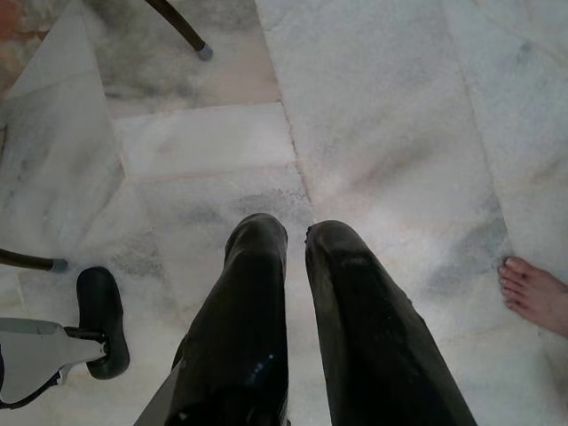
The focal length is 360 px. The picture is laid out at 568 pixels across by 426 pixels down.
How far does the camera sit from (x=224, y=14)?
0.64 meters

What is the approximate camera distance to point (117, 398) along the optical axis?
0.65 metres

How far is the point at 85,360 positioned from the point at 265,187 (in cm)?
39.2

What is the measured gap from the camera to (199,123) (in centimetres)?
64.8

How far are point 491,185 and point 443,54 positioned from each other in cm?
24.6

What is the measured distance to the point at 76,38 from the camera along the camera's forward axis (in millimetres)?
652

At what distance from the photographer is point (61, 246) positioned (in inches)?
25.94

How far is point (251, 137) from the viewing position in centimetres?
64.4

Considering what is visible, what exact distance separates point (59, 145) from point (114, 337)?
1.183 ft

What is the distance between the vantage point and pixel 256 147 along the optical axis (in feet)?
2.11

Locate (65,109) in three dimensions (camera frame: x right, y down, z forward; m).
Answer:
(-0.401, -0.182, 0.655)

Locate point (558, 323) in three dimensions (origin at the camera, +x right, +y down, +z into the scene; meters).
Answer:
(0.449, 0.188, 0.584)

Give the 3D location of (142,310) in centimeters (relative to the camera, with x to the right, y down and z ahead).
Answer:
(-25.7, 18.4, 65.0)

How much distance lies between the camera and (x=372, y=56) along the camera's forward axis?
63.6cm

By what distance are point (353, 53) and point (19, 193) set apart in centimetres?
66.5

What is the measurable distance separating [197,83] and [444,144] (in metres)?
0.45

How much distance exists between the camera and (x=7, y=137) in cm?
66.6

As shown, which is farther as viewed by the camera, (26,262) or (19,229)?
(19,229)

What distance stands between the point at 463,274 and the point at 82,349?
0.63 metres
